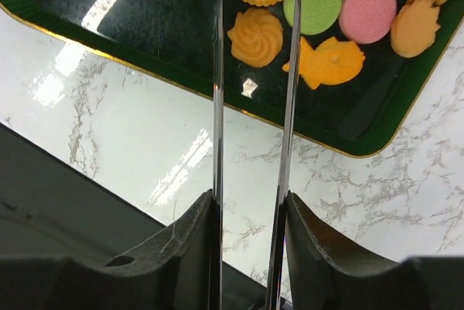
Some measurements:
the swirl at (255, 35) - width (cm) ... 3.8
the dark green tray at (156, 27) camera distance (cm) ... 23.1
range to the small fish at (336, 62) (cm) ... 24.2
